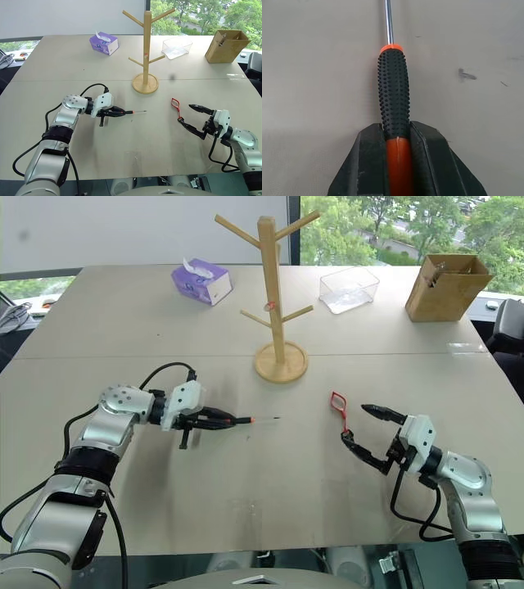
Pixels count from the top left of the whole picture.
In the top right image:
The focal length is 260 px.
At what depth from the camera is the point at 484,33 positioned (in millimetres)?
140

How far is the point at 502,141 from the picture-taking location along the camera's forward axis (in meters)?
0.105

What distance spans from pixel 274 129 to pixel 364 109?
38 mm

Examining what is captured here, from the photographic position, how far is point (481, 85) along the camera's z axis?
0.120m

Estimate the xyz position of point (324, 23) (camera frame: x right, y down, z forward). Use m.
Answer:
(-0.036, -0.039, 0.136)

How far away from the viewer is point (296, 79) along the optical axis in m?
0.116

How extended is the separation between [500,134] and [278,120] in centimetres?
9.2

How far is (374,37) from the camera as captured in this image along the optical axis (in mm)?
130

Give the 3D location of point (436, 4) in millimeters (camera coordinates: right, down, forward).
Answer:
(24, -52, 148)

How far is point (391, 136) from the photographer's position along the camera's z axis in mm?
91

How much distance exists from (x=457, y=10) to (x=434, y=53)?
0.119 feet

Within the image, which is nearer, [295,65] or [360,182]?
[360,182]

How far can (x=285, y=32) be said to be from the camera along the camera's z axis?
0.132 metres

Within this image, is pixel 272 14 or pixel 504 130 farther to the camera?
pixel 272 14

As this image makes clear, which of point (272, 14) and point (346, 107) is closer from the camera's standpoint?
point (346, 107)

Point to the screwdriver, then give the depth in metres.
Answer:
(394, 102), 0.100 metres

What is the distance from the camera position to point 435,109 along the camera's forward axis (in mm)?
108

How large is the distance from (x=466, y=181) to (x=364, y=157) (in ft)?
0.088
